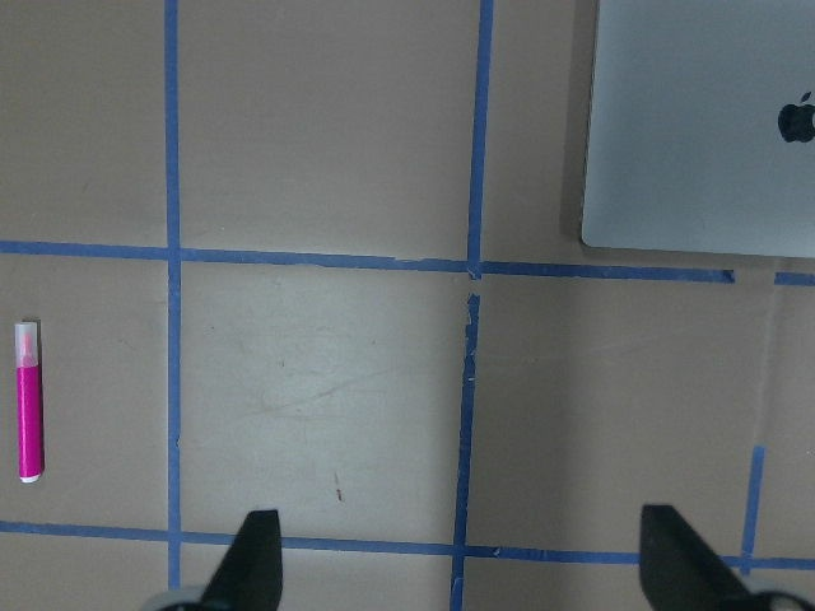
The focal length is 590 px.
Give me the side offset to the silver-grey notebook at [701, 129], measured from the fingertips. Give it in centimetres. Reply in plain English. The TCP must translate sideways to align with the silver-grey notebook at [701, 129], by 20.5 centimetres right.
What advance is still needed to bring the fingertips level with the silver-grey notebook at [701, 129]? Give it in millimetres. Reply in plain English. To be level with the silver-grey notebook at [701, 129], the gripper must still advance 308 millimetres.
